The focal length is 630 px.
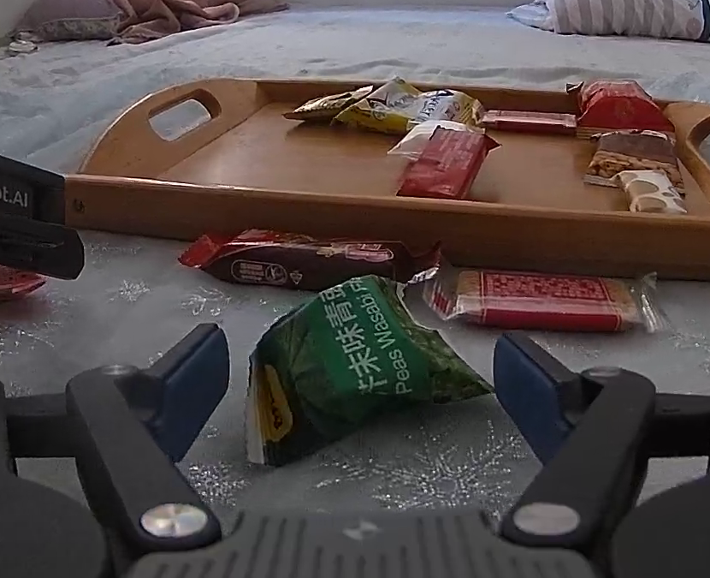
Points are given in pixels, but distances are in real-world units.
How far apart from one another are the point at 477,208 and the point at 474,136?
7.8 cm

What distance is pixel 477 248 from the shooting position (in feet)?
0.81

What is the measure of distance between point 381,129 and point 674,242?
0.714 ft

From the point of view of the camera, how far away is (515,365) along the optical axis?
0.12 m

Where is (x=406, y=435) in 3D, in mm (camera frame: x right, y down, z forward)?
(13, 38, 162)

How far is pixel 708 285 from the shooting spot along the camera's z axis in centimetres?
22.7

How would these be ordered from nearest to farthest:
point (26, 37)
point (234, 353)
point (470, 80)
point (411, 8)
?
point (234, 353)
point (470, 80)
point (26, 37)
point (411, 8)

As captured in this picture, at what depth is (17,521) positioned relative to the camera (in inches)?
2.21

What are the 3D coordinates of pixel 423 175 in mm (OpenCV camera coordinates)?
(30, -49, 276)

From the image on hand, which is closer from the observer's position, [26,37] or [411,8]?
[26,37]

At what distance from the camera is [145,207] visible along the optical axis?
0.909ft

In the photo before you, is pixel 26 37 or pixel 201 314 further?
pixel 26 37

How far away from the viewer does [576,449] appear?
0.07 m

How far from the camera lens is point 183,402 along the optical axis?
107mm

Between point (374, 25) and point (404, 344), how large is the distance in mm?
1140

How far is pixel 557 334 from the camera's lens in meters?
0.20

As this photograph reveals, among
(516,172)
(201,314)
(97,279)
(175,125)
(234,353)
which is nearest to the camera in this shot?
(234,353)

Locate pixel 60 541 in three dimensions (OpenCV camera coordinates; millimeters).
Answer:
(-28, 26, 55)

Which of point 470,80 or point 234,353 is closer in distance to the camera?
point 234,353

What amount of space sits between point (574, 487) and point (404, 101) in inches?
15.15

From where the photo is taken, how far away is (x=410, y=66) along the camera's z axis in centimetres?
66.0

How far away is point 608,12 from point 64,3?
116.2cm

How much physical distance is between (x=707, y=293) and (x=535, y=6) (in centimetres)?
123.6
